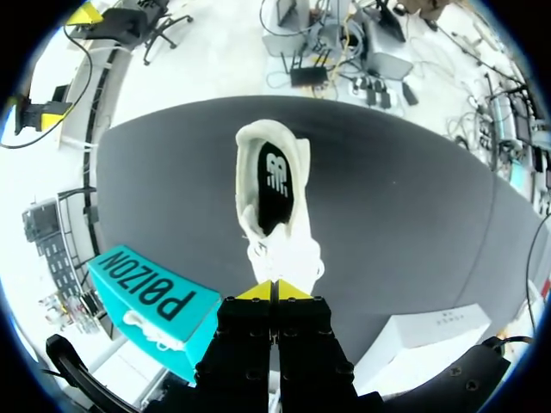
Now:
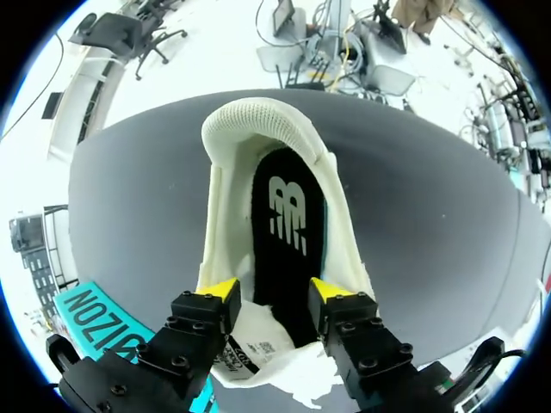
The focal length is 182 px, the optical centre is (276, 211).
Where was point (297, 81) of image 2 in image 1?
[301, 65]
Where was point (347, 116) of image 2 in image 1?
[320, 114]
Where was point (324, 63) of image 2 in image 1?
[326, 48]
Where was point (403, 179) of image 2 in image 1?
[358, 155]
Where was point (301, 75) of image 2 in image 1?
[305, 59]
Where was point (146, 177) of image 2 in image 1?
[184, 155]
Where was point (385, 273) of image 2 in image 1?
[346, 218]
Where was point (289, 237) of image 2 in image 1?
[278, 186]
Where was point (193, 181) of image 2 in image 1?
[220, 157]
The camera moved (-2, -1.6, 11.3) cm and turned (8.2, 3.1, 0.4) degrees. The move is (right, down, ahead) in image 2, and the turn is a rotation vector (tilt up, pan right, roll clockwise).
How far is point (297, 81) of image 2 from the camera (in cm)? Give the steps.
Match in image 1: (301, 65)
Lens distortion: too large to triangulate
Depth ~ 75.2 cm
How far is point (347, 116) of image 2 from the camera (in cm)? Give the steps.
Match in image 1: (320, 114)
Lens distortion: too large to triangulate
Depth ~ 15.9 cm
